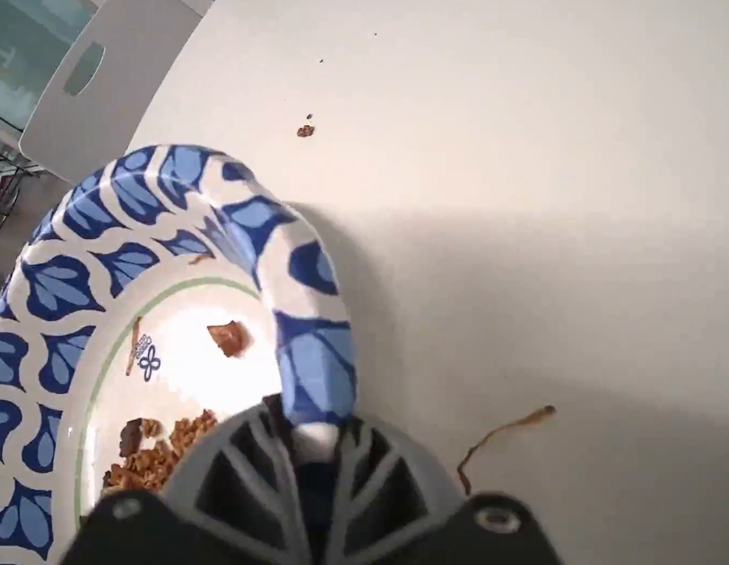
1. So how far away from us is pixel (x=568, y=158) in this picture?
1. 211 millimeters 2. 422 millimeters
1
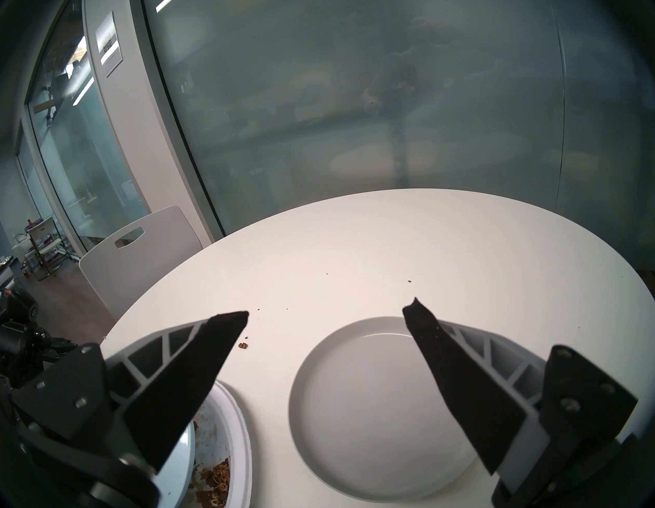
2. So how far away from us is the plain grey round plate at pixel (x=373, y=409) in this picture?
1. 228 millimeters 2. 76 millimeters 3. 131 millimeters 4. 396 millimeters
1
